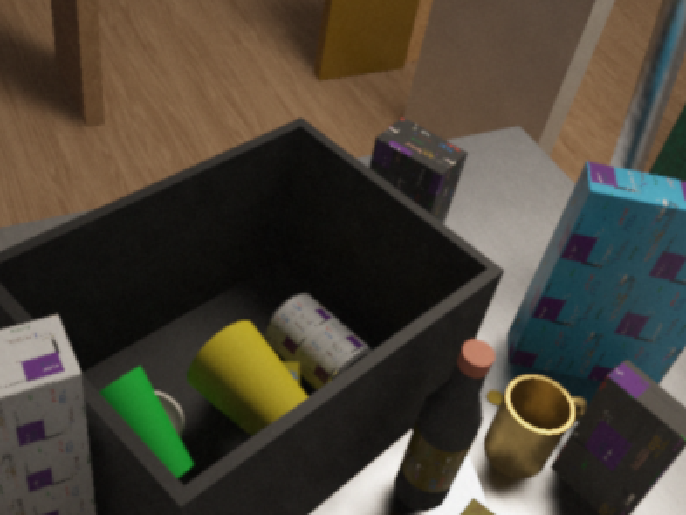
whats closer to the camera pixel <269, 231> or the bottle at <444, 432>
The bottle at <444, 432>.

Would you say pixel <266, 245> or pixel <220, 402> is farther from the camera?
Pixel <266, 245>.

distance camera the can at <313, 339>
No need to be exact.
94 cm.

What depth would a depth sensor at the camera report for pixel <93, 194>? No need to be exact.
233 cm.

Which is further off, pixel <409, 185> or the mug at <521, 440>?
Pixel <409, 185>.

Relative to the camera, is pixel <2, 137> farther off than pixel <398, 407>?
Yes.

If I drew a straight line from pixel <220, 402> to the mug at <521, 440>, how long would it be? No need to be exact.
32 cm.

